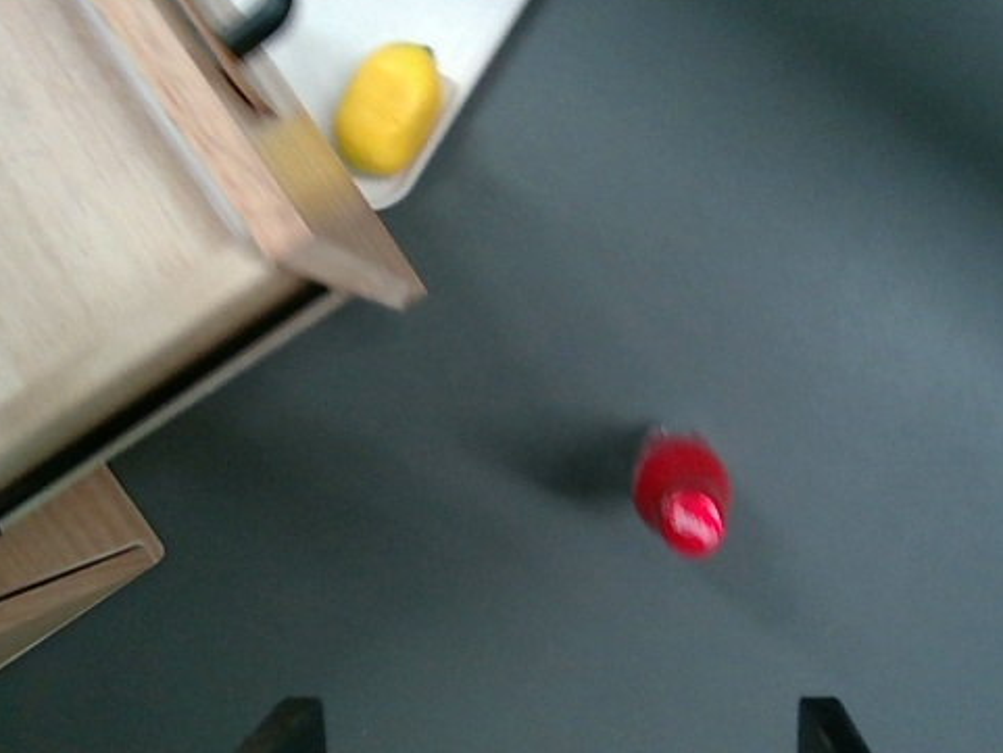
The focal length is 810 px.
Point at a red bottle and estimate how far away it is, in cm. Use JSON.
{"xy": [680, 482], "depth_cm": 37.4}
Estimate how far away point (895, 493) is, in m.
0.538
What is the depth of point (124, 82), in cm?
26.6
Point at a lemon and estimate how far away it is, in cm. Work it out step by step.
Position in the image: (388, 111)
Edge pixels: (348, 86), (430, 127)
Size in pixels = √((430 − 348)² + (127 − 86)²) = 92 px
Actual size ≈ 5.2 cm
Distance from the camera = focal length × actual size / size in pixels = 810 × 5.2 / 92 = 45.8 cm
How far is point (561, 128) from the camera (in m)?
0.514
